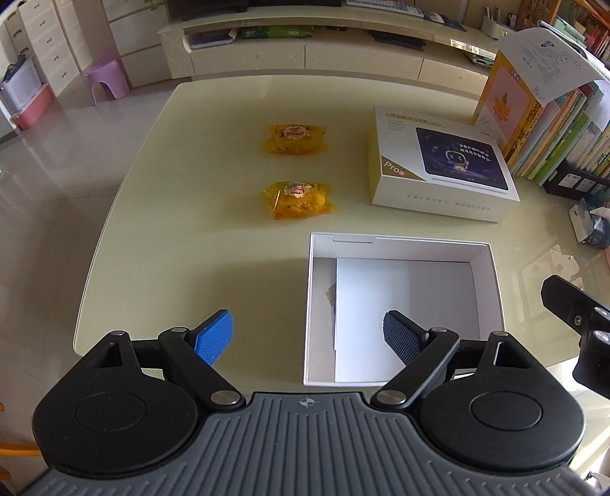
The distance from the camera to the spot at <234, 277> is 0.376 meters.
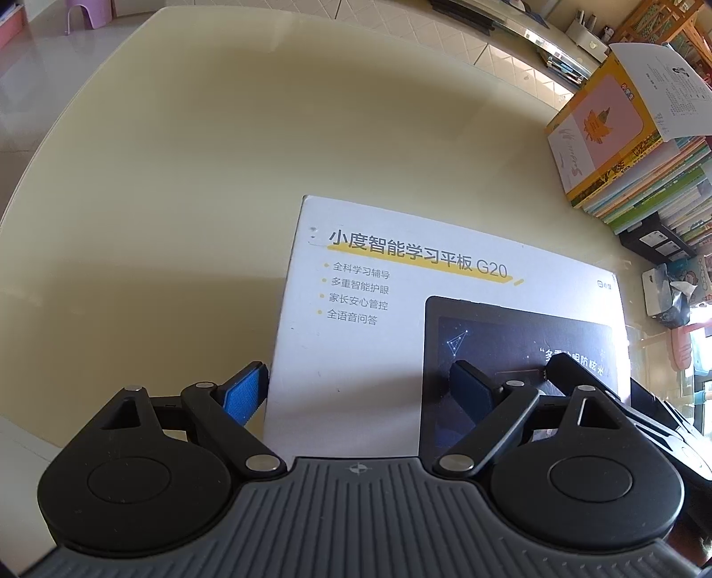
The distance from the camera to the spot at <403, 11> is 0.839 meters.
